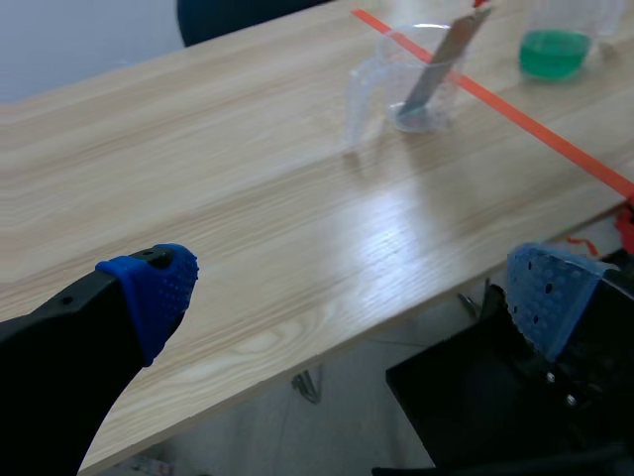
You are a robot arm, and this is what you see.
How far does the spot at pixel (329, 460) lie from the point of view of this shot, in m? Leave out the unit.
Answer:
0.896
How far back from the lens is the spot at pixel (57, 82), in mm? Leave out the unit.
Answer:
723
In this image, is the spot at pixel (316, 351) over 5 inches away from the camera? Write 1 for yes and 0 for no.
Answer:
1
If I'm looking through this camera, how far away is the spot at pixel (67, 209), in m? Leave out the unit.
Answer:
0.422
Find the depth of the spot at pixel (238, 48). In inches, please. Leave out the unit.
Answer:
24.5
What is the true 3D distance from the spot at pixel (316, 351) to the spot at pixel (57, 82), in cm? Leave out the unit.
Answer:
76.0
